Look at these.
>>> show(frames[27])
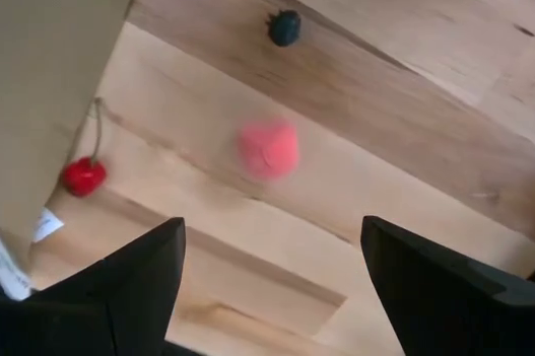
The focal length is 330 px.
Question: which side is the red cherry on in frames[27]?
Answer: left

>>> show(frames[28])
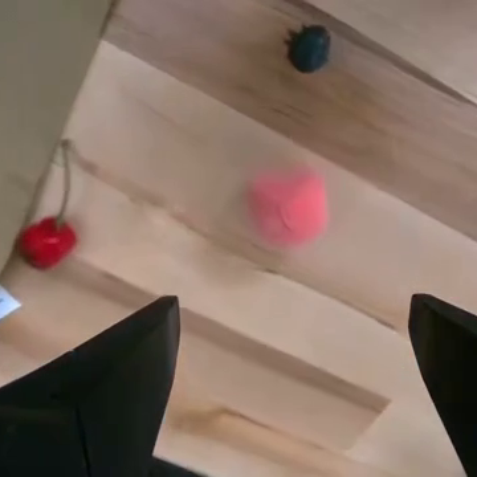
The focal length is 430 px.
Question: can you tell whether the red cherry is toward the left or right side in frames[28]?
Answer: left

